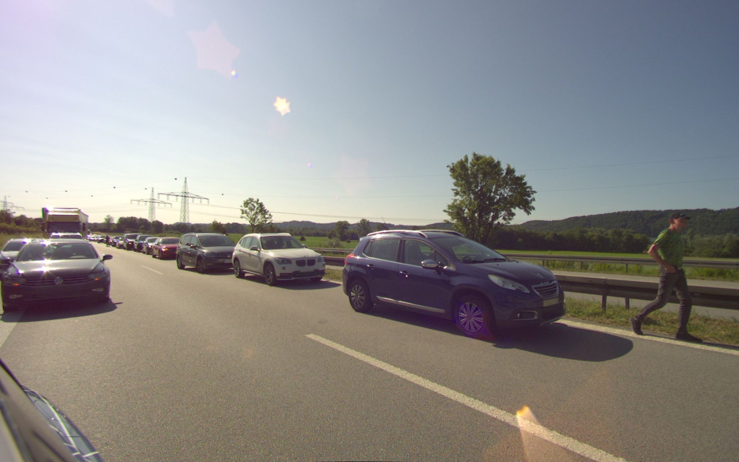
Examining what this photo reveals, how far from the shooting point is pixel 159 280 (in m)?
13.2

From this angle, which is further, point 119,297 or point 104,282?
point 119,297

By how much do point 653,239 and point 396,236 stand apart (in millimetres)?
3835

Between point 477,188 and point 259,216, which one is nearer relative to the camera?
point 477,188

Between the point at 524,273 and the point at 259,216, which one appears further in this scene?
the point at 259,216

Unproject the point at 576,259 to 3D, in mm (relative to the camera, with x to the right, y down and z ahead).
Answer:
(10838, 1493, 19581)

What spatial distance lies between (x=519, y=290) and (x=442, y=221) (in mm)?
26161

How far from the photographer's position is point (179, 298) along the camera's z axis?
912 cm

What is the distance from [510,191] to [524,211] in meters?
1.93

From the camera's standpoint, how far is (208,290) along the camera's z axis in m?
10.6

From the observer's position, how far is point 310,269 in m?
11.3

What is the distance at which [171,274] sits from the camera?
15.6 metres

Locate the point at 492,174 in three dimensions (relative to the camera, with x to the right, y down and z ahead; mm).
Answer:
(10133, -4225, 30205)

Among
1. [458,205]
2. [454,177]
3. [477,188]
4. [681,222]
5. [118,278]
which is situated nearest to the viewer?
[681,222]

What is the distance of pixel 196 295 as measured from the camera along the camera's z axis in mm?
9587

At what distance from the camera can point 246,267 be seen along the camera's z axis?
12735 mm

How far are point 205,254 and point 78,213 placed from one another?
89.8ft

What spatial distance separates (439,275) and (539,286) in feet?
4.63

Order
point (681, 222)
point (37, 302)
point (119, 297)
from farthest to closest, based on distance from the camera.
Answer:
1. point (119, 297)
2. point (37, 302)
3. point (681, 222)

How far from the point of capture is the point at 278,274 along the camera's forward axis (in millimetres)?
11065

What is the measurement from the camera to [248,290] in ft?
34.3

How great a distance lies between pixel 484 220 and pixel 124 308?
85.2ft

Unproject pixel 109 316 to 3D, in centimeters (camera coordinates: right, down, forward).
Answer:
(-484, 160, 731)
